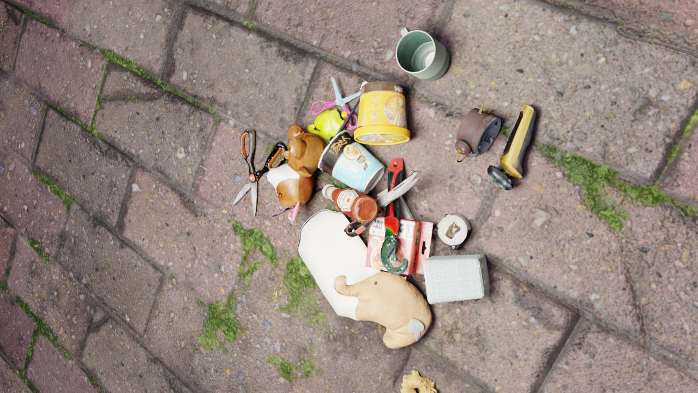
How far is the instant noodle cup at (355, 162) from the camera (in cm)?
111.0
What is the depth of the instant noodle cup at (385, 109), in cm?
106.6
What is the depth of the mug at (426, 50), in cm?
101.9
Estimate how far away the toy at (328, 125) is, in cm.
117.8
